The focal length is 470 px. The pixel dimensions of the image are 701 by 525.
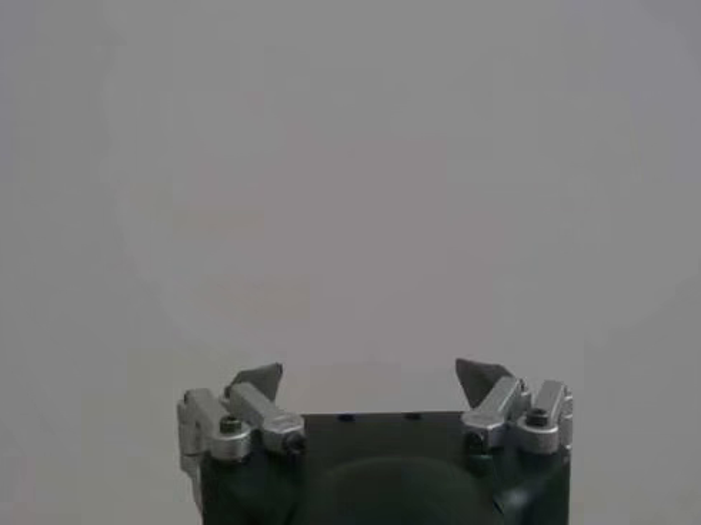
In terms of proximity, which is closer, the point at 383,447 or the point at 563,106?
the point at 383,447

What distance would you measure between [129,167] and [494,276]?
0.372m

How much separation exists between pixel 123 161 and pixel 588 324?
0.473 metres

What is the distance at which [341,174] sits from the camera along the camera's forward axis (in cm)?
47.3

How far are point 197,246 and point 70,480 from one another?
0.250 meters

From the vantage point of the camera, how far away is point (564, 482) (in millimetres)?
145

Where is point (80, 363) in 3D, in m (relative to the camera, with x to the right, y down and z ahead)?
(-0.266, 0.099, 0.468)

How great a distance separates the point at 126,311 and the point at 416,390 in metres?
0.293

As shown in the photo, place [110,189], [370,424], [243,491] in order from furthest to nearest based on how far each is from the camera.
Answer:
[110,189] > [370,424] > [243,491]

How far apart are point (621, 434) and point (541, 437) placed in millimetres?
325

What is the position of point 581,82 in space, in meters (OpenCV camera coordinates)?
(0.227, -0.177, 0.460)

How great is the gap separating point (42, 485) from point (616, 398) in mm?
537

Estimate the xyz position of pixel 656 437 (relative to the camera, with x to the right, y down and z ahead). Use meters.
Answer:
(0.267, 0.153, 0.403)

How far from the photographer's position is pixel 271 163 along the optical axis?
1.561ft

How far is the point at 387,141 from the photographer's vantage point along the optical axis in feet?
1.548

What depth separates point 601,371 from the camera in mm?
420

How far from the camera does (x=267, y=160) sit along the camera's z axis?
476mm

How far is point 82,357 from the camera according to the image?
46.8 cm

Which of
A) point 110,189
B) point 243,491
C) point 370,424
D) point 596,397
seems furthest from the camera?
point 110,189

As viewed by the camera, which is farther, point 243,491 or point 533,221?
point 533,221

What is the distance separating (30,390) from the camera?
468 mm

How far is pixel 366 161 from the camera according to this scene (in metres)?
0.472

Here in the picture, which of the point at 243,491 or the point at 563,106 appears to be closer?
the point at 243,491
